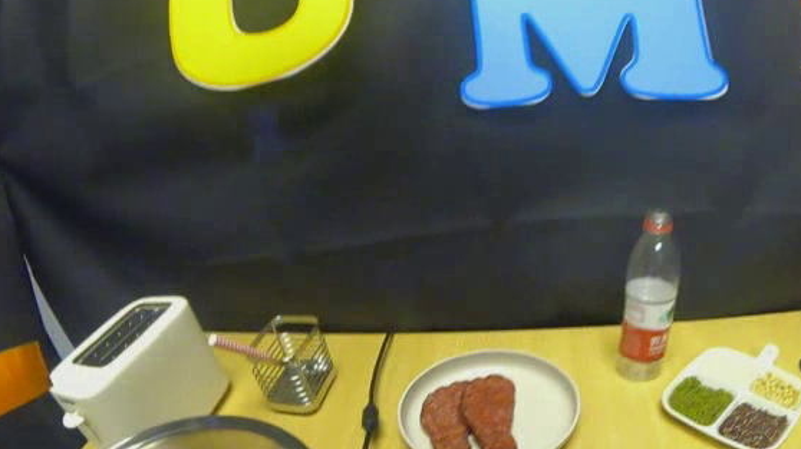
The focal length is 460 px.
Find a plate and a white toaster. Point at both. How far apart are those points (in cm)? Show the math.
Plate: at (549, 403), depth ≈ 51.6 cm
White toaster: at (139, 379), depth ≈ 40.4 cm
Gap across the image ≈ 45.0 cm
Depth gap = 51.6 - 40.4 = 11.2 cm
Straight-line distance = sqrt(gap across the image^2 + depth gap^2) = sqrt(45.0^2 + 11.2^2) = 46.4 cm
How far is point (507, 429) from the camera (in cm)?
47.4
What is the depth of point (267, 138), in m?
0.559
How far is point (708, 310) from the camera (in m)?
0.618
